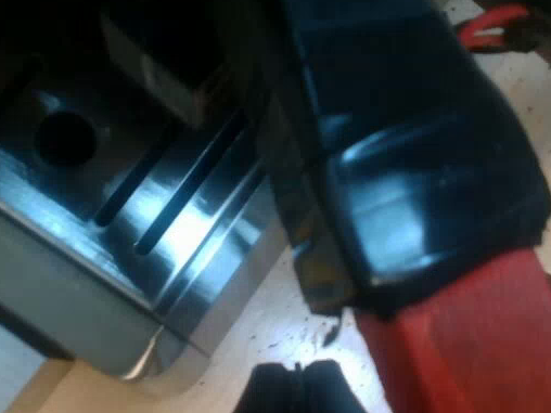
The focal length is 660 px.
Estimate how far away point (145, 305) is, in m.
0.20
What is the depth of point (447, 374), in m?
0.08
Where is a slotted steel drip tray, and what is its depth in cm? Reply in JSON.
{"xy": [115, 229], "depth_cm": 20.5}
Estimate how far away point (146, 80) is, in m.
0.21
